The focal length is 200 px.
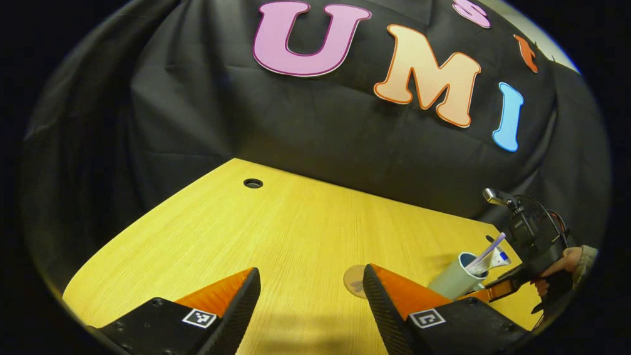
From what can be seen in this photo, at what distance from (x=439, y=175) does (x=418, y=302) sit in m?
0.604

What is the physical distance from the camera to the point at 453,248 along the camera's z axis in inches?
16.68

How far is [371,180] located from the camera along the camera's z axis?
606 mm

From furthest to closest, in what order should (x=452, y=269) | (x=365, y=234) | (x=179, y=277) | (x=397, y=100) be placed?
(x=397, y=100) → (x=365, y=234) → (x=452, y=269) → (x=179, y=277)

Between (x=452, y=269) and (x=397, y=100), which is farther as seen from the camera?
(x=397, y=100)

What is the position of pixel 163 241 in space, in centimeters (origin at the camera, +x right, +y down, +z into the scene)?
(-25.4, 11.8, 24.7)

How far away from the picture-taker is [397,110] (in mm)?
497

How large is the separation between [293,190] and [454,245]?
496 mm

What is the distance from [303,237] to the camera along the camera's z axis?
367 millimetres

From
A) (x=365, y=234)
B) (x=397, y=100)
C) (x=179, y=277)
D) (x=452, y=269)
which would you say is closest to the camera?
(x=179, y=277)

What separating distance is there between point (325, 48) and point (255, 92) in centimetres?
24.1

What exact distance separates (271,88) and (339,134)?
24.3 cm

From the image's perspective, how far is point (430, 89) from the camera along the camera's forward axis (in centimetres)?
45.3

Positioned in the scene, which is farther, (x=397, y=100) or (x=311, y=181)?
(x=311, y=181)

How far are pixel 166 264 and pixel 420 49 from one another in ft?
2.585

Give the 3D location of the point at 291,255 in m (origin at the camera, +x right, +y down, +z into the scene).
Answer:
(-0.041, 0.150, 0.314)

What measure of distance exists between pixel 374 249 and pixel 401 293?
30.4cm

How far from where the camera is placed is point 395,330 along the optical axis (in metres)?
0.062

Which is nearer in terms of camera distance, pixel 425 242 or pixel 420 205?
pixel 425 242

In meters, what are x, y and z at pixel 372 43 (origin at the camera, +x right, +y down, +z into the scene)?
(0.152, -0.415, 0.413)

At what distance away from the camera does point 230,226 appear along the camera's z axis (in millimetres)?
341

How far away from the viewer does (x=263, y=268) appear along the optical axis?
0.895 ft

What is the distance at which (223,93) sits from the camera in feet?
1.660
